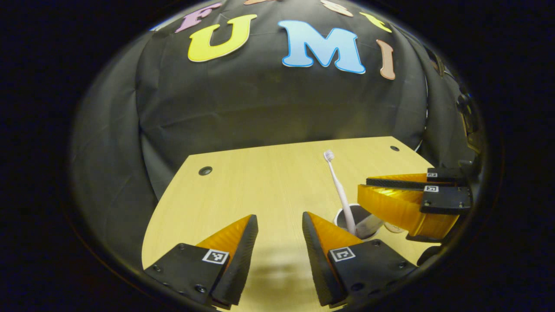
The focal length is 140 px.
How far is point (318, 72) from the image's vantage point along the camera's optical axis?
438 mm

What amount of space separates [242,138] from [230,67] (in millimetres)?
357

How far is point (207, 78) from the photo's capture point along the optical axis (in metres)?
0.414

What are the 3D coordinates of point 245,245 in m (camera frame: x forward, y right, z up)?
(0.085, -0.025, -0.075)

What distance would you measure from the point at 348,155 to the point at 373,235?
0.423 metres

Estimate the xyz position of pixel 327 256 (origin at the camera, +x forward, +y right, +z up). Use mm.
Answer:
(65, 33, -72)

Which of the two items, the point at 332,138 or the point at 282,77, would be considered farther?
the point at 332,138

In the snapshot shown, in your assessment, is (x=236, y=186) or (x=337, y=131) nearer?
(x=236, y=186)

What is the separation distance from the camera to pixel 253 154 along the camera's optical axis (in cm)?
56.6

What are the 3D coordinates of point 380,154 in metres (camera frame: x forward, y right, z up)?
(0.495, 0.461, 0.026)

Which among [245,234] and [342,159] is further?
[342,159]

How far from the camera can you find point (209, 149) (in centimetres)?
60.4

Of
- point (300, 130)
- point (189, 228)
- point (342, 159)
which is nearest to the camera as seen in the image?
point (189, 228)

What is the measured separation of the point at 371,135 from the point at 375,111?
0.518ft

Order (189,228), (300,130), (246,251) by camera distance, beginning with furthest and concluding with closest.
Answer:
(300,130) > (189,228) > (246,251)

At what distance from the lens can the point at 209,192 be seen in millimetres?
376

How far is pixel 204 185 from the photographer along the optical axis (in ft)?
1.331

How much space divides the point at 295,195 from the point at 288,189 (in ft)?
0.096

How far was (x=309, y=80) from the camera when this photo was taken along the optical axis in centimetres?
45.9

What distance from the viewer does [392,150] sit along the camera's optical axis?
51.7 centimetres

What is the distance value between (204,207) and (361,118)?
756 millimetres

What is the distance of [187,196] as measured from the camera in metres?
0.358

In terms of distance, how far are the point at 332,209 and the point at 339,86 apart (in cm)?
54.0
